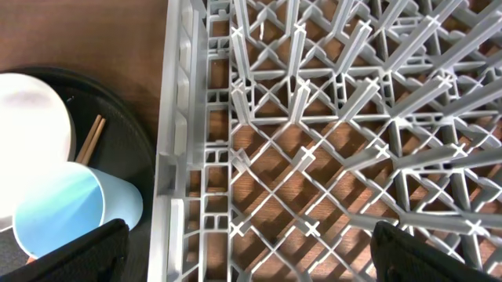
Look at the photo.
Question: to reach the blue cup do the jaws go right? Reply YES or NO.
Answer: NO

Question: Range to the blue cup (centimetres)?
Answer: 25.5 cm

